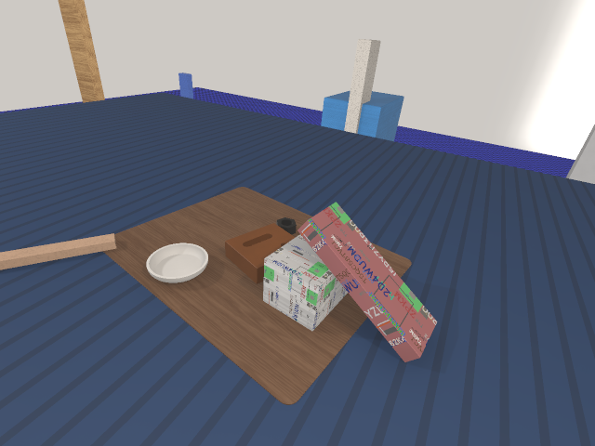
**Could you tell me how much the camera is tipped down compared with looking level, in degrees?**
30

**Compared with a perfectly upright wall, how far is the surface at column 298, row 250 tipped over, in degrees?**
90

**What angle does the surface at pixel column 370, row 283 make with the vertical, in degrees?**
56

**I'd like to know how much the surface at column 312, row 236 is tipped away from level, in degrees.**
89

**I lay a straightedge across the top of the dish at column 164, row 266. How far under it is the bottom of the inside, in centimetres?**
1.0

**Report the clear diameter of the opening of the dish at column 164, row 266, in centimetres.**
6.0

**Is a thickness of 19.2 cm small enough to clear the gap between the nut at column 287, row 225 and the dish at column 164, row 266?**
No

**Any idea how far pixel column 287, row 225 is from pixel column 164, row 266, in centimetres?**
17.5

